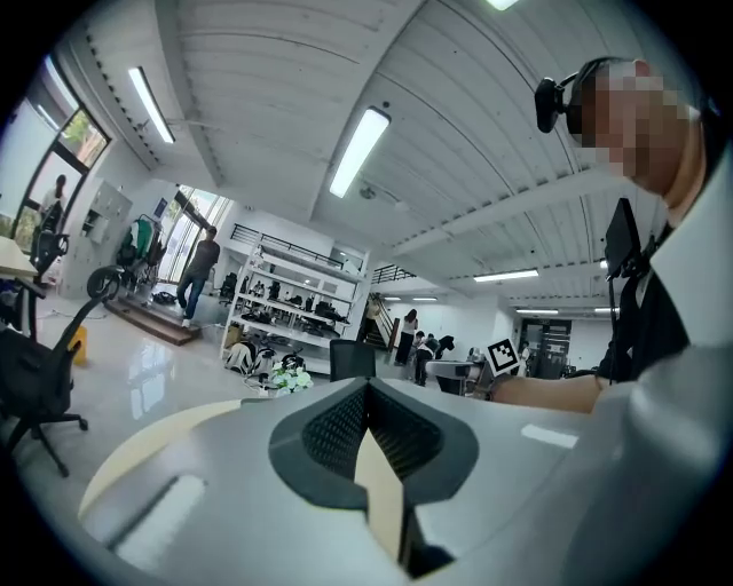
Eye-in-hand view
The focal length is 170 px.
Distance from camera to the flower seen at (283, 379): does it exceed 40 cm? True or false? True.
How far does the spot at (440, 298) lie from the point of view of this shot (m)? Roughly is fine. About 5.18 m.
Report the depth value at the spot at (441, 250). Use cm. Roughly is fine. About 327 cm.
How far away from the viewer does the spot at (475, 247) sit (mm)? About 2785 mm.
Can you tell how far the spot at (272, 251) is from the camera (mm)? About 2646 mm.
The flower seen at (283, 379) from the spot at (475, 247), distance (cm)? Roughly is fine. About 340 cm.
